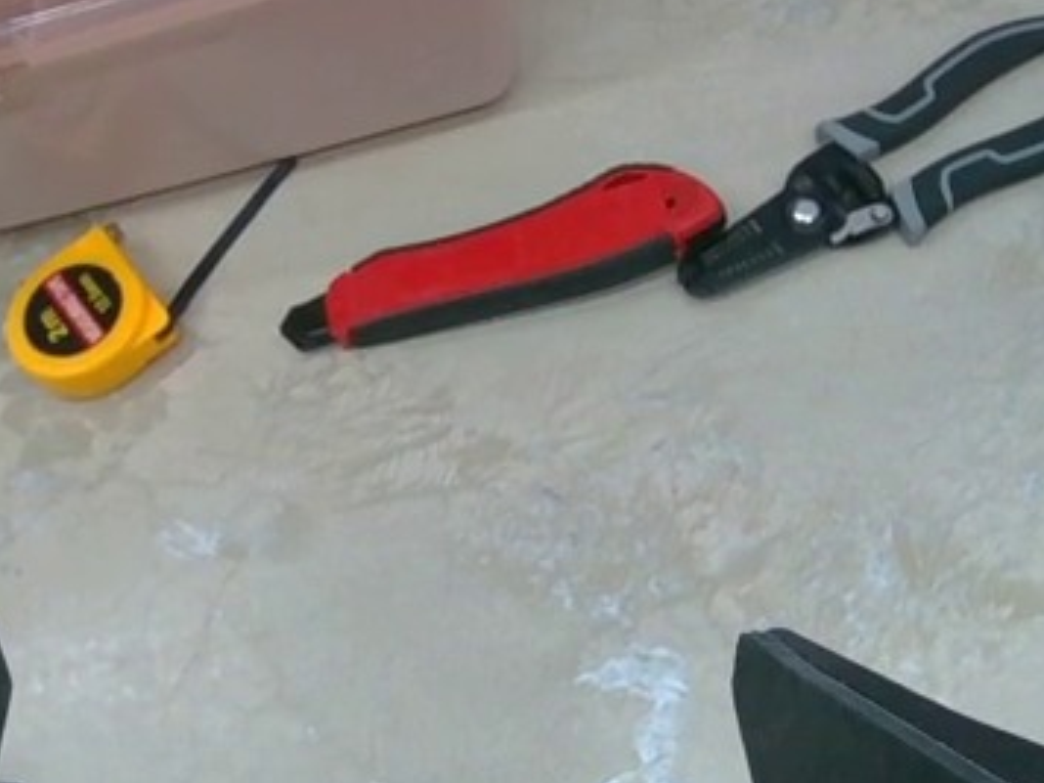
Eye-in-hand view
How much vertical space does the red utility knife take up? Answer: It's 2.2 cm tall.
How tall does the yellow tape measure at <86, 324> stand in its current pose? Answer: It stands 2.2 cm high.
